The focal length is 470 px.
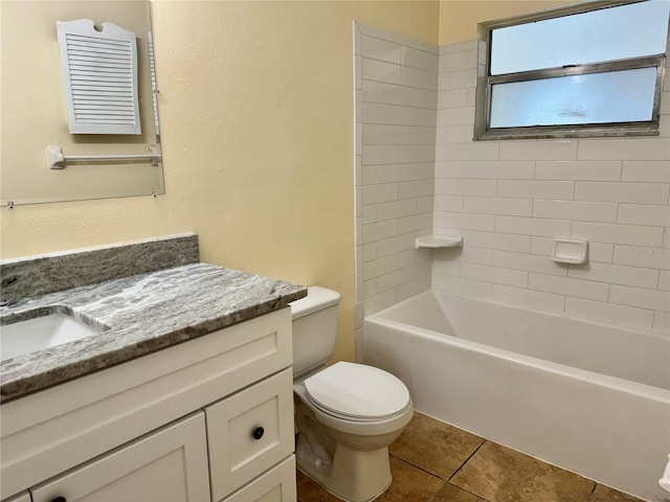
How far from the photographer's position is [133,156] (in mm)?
1508

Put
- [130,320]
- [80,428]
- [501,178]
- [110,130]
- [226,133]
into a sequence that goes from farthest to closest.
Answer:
[501,178] > [226,133] > [110,130] > [130,320] > [80,428]

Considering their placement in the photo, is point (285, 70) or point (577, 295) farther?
point (577, 295)

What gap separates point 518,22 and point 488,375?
1.87 meters

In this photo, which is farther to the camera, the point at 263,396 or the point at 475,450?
the point at 475,450

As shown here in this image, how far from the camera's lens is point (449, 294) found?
2973mm

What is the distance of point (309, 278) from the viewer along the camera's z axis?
2201 millimetres

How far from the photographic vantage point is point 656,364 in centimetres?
227

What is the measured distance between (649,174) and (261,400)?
6.82 feet

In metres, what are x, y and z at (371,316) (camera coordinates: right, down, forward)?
(0.20, 0.36, 2.55)

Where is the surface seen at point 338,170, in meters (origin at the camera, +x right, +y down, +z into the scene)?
(0.02, -0.39, 2.27)

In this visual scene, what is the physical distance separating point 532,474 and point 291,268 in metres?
1.35

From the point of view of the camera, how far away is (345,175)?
90.9 inches

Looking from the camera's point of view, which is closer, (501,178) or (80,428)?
(80,428)

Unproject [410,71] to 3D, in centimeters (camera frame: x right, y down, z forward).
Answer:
(42, -99, 258)

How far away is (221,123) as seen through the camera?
174cm

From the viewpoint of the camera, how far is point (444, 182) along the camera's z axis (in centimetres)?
290

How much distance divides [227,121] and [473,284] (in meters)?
1.82

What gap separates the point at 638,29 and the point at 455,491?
226cm

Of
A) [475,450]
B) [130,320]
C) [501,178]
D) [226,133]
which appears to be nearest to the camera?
[130,320]

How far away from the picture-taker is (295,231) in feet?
6.90

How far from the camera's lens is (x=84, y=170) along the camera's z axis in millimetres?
1400

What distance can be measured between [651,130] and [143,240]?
2.27 meters
